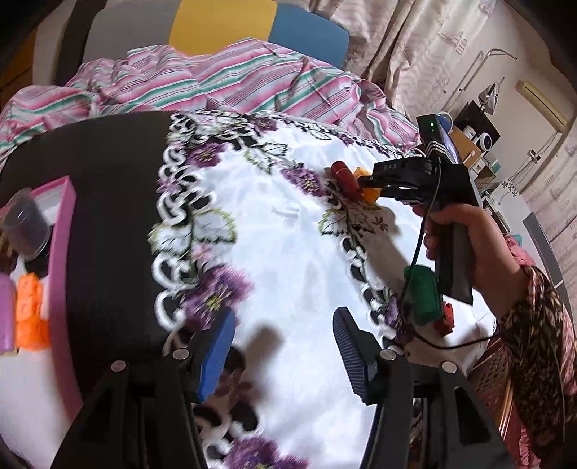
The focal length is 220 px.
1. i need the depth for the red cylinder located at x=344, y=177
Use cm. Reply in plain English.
The z-distance from the camera to the red cylinder located at x=344, y=177 is 30.7 cm.
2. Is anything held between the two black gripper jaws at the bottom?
no, nothing
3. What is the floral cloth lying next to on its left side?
a plain black surface
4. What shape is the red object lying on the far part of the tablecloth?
It looks like a short, rounded cylinder.
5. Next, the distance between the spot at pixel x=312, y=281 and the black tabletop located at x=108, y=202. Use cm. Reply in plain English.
Taking depth into account, the spot at pixel x=312, y=281 and the black tabletop located at x=108, y=202 are 22.0 cm apart.
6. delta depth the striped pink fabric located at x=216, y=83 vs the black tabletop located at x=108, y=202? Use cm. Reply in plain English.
The striped pink fabric located at x=216, y=83 sits deeper in the scene than the black tabletop located at x=108, y=202, by 28.2 cm.
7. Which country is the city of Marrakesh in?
Morocco
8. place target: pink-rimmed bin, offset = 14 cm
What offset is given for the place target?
The offset given is 14 cm.
